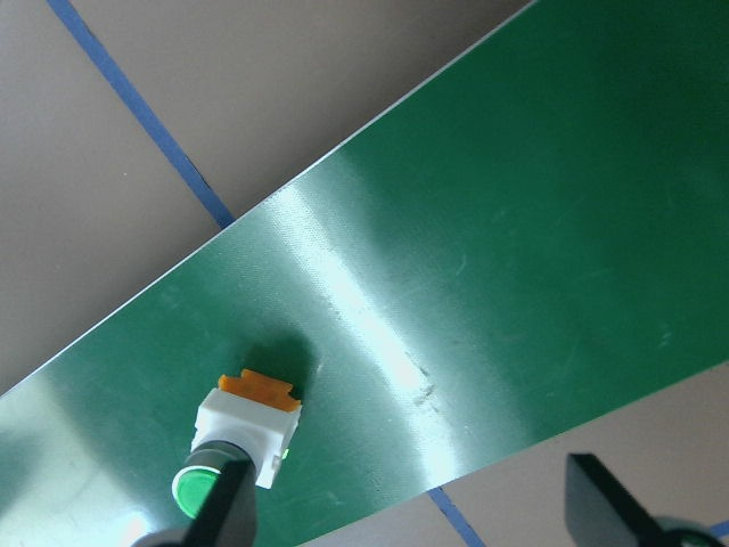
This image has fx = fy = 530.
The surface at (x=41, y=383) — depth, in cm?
26.2
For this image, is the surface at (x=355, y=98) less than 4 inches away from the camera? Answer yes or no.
No
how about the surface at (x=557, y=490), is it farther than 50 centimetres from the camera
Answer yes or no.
No
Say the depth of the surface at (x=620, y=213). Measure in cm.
18.6
